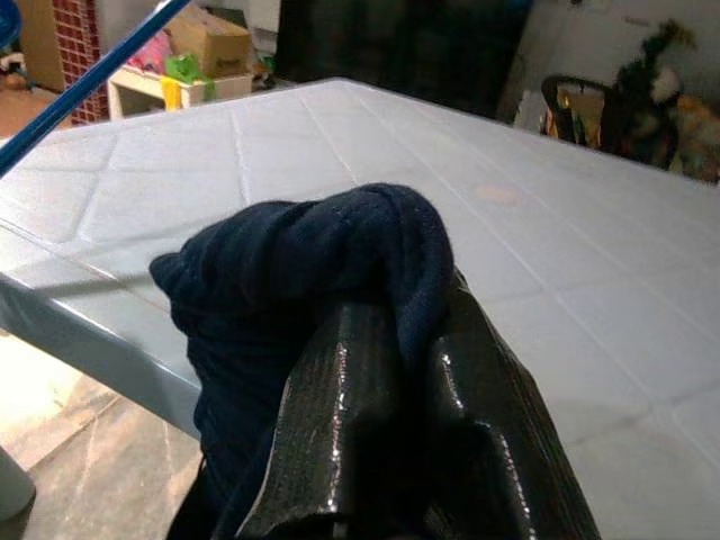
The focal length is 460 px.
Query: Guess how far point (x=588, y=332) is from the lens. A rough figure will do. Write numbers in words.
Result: Thirty-three centimetres
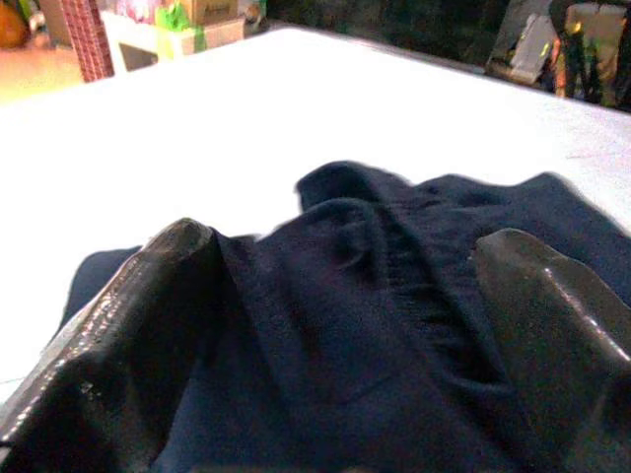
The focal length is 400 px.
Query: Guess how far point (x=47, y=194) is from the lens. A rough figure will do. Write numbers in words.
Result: Twenty-six centimetres
